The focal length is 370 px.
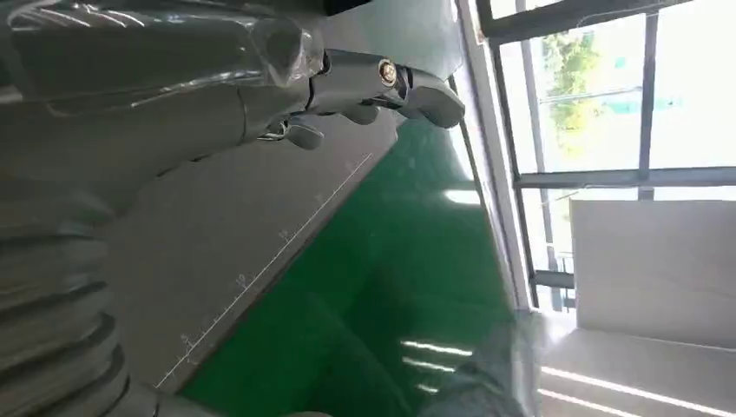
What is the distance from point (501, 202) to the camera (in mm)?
2825

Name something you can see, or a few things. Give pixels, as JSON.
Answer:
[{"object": "mat", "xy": [217, 244]}]

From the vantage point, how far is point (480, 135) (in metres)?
2.693
